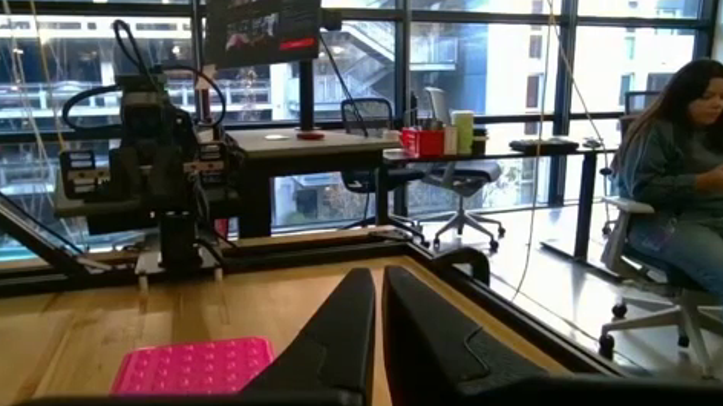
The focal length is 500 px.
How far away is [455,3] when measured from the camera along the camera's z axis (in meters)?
3.64

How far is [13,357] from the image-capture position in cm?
49.4

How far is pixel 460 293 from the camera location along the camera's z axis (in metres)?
0.68

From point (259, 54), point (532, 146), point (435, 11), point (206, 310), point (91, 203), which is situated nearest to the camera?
point (91, 203)

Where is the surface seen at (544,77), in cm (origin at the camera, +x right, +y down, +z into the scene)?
(140.2, -96.8, 394.5)

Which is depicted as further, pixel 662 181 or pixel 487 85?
pixel 487 85

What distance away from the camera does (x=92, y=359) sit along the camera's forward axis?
499 mm

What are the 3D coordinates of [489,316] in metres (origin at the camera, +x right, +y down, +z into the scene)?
(0.152, 0.136, 0.610)

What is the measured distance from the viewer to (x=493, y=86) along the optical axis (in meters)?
3.84

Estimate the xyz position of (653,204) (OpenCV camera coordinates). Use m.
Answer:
(1.107, 0.007, 1.969)

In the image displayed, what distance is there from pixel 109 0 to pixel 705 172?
322.8cm

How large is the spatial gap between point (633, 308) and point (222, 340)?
263.3cm

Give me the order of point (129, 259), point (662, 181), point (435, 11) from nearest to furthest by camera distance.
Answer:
point (129, 259) → point (662, 181) → point (435, 11)

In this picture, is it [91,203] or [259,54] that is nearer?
[91,203]

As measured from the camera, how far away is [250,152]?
1.10 m

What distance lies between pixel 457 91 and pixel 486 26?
515mm

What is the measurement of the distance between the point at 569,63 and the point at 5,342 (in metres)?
4.12

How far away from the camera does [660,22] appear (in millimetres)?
4117

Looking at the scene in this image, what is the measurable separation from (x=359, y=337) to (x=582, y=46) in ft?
14.55

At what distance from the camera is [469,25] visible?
3.70 m

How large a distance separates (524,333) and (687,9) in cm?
465.6

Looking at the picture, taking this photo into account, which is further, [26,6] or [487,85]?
[487,85]

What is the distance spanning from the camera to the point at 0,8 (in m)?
2.81
